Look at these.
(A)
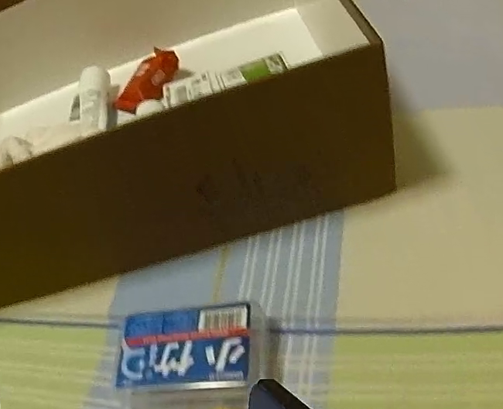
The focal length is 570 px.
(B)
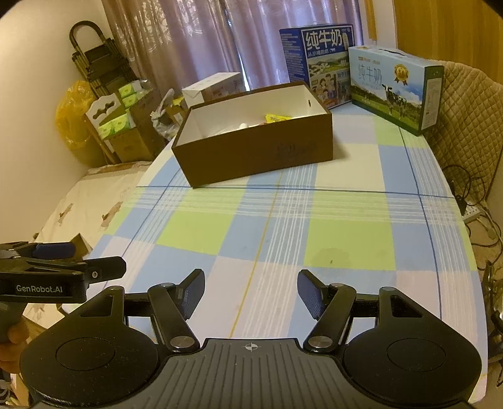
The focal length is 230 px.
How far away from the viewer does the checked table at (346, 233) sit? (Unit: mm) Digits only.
370
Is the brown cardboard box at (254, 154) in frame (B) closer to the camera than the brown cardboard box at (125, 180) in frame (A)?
Nope.
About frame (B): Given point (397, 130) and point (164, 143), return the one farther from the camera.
point (164, 143)
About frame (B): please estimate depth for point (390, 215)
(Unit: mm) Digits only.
368
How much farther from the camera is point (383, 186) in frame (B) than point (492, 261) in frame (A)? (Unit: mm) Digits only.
91
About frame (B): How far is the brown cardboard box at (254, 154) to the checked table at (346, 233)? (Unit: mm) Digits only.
246
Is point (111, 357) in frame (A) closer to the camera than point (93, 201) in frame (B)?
Yep.
